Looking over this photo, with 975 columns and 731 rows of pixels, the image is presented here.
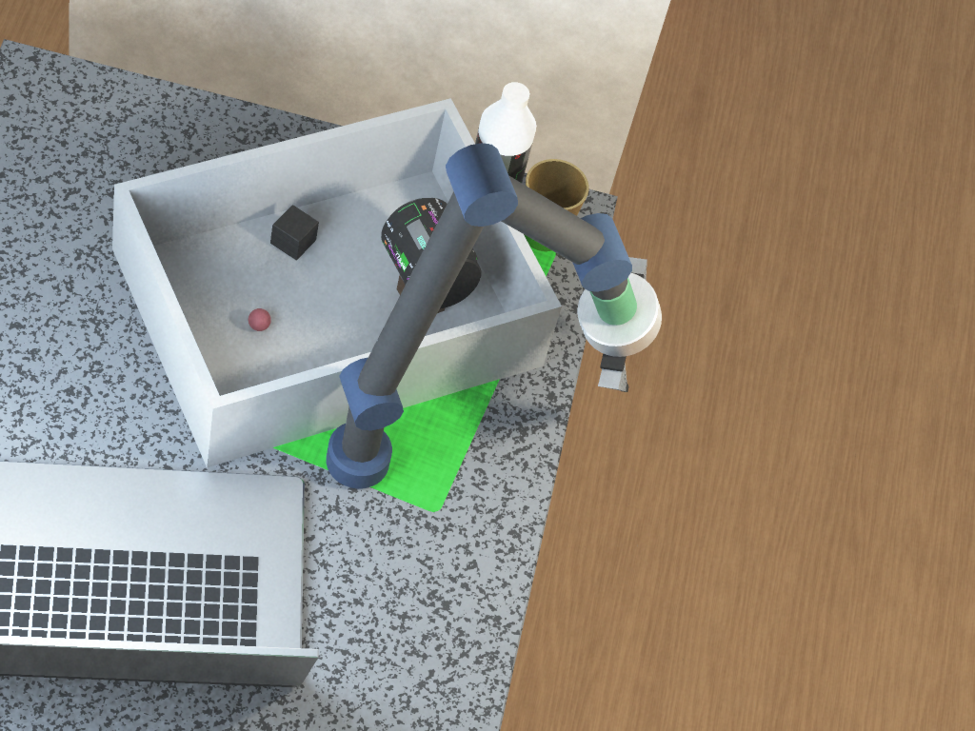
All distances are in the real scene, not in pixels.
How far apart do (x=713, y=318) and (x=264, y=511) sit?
4.043ft

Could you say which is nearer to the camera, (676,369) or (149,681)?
(149,681)

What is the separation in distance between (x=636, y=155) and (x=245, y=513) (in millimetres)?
1399

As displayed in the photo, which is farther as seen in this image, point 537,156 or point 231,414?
point 537,156

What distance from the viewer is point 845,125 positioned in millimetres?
3834

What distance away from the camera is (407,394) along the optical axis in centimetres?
260.7

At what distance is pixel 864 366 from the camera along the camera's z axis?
3581 millimetres

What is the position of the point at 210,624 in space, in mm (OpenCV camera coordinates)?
(-281, 264, 2439)

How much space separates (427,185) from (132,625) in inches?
26.28

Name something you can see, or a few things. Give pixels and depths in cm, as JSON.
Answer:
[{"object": "cube", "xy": [294, 232], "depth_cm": 268.6}, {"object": "laptop", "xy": [151, 575], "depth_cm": 246.0}]

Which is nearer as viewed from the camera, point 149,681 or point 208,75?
point 149,681

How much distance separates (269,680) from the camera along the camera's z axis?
2.383 meters

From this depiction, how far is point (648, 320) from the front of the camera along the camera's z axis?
2.450 m

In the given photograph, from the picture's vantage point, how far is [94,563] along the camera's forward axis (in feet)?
8.065

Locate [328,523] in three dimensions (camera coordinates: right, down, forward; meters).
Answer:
(-0.169, 0.167, 2.538)

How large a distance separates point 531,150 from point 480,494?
809mm

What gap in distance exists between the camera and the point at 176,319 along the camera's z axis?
250.5cm

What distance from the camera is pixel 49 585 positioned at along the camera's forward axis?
7.993 ft
